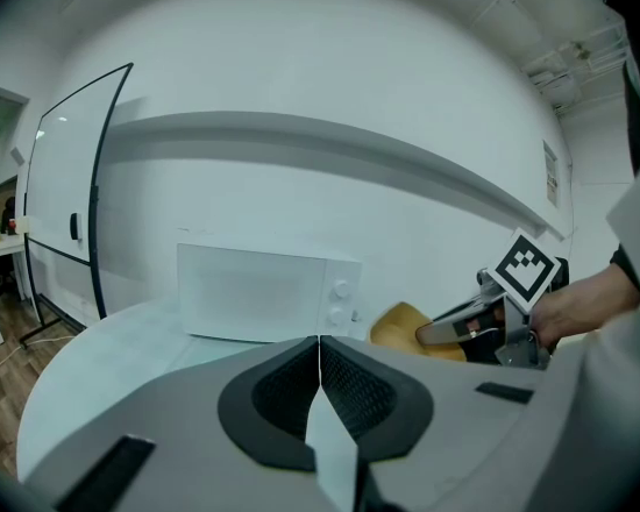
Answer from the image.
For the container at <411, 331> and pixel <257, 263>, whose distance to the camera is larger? pixel <257, 263>
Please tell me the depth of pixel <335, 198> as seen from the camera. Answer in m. 0.754
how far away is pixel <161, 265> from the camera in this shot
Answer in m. 0.709
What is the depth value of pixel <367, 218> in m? 0.785
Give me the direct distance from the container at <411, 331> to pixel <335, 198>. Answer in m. 0.641
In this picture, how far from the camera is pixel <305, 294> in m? 0.418
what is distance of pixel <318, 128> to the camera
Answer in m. 0.610
